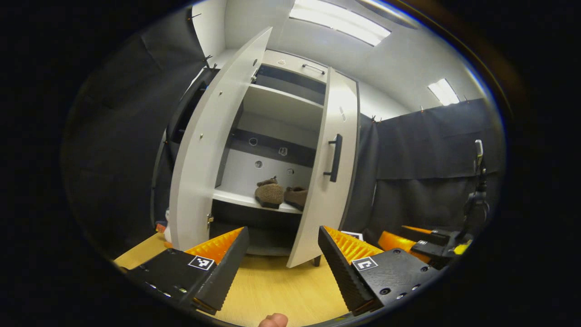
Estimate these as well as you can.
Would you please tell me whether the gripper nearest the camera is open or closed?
Open
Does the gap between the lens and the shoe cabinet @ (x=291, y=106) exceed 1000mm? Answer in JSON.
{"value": false}
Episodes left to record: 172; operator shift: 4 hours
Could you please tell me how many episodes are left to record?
172 episodes
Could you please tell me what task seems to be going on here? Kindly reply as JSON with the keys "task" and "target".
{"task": "reaching toward an open cabinet, perhaps to handle its contents or doors", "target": "white cabinet with brown items on a shelf"}
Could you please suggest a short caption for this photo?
Gripper facing an open white cabinet
